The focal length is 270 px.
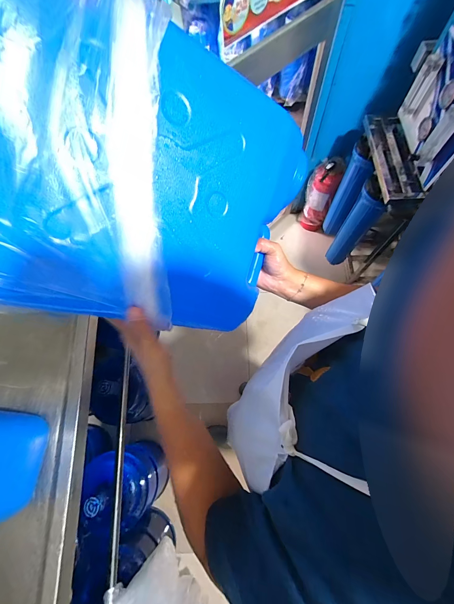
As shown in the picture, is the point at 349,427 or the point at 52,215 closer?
the point at 349,427

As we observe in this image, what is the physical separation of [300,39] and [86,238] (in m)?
0.989

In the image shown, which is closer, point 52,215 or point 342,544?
point 342,544

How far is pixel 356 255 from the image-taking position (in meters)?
1.528

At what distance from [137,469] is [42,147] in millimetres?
1072

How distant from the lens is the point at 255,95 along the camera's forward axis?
0.332 metres

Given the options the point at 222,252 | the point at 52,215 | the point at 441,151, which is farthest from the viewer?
the point at 441,151

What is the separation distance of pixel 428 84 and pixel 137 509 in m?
1.713

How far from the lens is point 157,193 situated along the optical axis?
278 millimetres

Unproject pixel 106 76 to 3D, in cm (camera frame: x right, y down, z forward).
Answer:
(-10.5, -19.6, 23.4)

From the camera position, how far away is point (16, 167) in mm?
214

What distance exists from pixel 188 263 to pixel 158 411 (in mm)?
191

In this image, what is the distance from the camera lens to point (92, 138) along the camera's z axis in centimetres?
23.8

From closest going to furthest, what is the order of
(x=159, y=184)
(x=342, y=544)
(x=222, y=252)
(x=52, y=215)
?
1. (x=342, y=544)
2. (x=52, y=215)
3. (x=159, y=184)
4. (x=222, y=252)

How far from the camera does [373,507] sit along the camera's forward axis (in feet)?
0.526

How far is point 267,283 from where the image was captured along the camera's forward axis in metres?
0.475

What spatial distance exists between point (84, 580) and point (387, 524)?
113.4 centimetres

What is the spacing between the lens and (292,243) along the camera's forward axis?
66.20 inches

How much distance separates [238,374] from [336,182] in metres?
1.098

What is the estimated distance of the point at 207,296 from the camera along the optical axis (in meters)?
0.344

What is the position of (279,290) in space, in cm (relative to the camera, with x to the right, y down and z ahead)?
(9.2, -2.0, 47.8)

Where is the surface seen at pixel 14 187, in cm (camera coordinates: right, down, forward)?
(-17.3, -9.3, 21.9)

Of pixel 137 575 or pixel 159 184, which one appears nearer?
pixel 159 184
